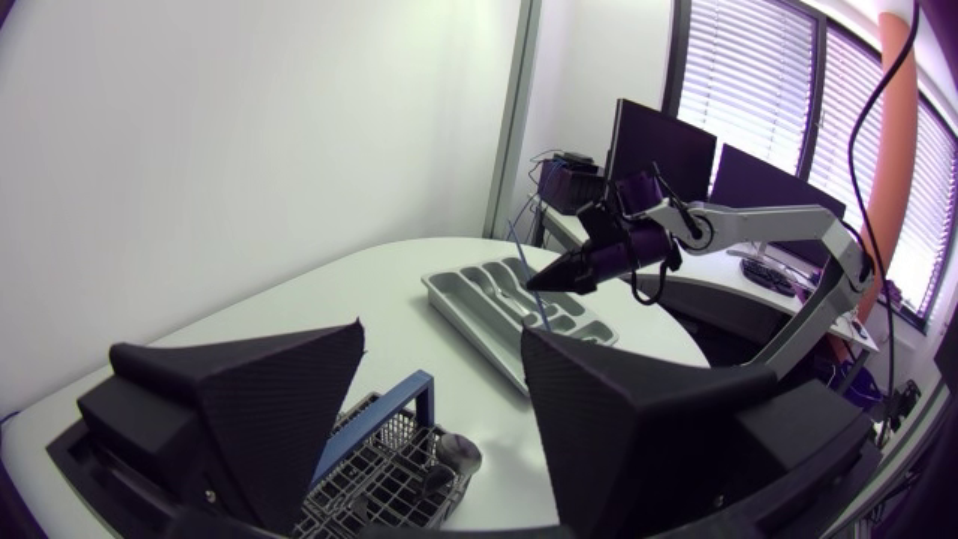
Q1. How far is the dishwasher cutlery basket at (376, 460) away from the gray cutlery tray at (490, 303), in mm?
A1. roughly 439 millimetres

